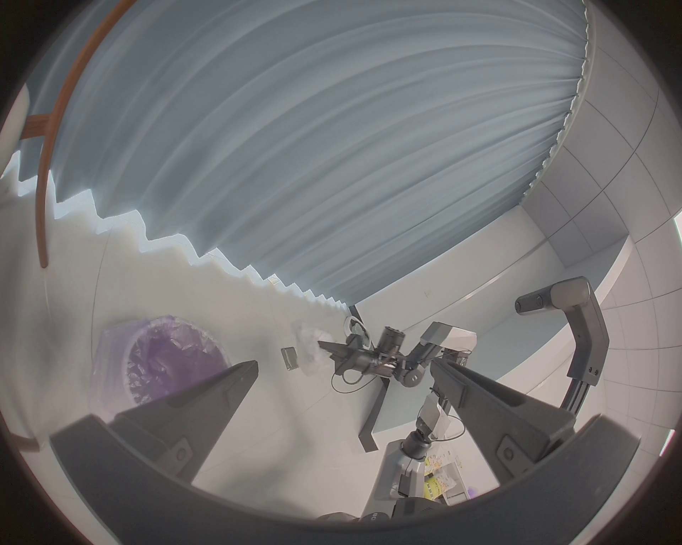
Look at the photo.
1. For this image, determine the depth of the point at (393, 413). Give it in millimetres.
About 1115 mm
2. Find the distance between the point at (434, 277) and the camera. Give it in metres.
About 2.060 m
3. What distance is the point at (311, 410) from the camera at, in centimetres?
About 78.3 cm
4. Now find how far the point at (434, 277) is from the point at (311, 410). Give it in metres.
About 1.904 m
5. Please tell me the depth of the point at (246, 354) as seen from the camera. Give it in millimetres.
About 654 mm
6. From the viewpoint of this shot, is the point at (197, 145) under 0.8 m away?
Yes
